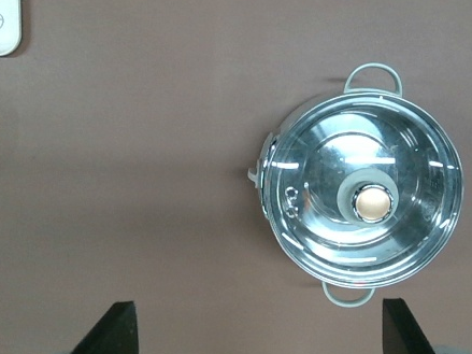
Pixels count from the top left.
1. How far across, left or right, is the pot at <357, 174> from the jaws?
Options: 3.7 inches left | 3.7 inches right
3.7 inches right
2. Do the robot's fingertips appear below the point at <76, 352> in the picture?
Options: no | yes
no
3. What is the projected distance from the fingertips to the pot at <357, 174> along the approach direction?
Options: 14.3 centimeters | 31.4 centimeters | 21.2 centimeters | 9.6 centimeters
31.4 centimeters
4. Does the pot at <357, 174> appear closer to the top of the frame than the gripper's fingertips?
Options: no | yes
yes
